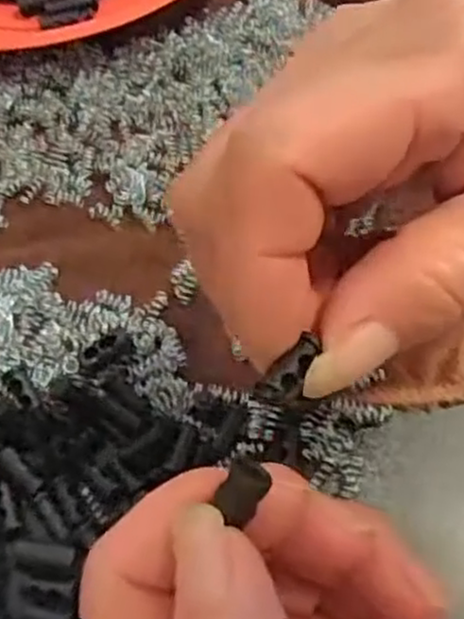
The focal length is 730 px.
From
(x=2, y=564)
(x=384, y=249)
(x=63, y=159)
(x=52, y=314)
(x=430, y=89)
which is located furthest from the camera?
(x=63, y=159)

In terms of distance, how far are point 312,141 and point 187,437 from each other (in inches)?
5.27

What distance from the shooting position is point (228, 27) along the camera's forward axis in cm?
31.8

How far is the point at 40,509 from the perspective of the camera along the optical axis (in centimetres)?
22.9

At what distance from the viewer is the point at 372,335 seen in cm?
14.4

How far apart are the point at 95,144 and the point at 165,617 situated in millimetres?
202

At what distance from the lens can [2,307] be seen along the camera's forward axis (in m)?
0.257

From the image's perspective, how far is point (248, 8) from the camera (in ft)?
1.067

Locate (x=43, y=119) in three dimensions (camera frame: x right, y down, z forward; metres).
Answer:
(-0.079, -0.080, 0.300)

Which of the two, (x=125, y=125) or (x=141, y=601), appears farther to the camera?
(x=125, y=125)

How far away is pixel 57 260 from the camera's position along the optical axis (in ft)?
0.888

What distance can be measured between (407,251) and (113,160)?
6.86 inches

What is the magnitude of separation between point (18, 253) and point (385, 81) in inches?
7.23

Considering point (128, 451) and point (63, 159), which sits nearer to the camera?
point (128, 451)

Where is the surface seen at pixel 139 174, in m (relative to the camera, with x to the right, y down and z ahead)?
(-0.037, -0.054, 0.285)

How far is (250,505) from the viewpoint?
0.474ft

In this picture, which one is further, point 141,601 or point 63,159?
point 63,159

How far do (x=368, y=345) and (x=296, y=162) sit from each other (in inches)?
1.62

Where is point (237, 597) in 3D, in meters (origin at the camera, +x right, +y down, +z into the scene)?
(0.001, 0.049, 0.130)

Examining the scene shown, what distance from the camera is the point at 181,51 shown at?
0.311 metres

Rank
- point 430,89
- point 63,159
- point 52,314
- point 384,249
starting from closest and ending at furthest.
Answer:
point 430,89 → point 384,249 → point 52,314 → point 63,159

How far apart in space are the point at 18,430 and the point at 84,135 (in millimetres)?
126

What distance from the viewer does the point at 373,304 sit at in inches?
5.65
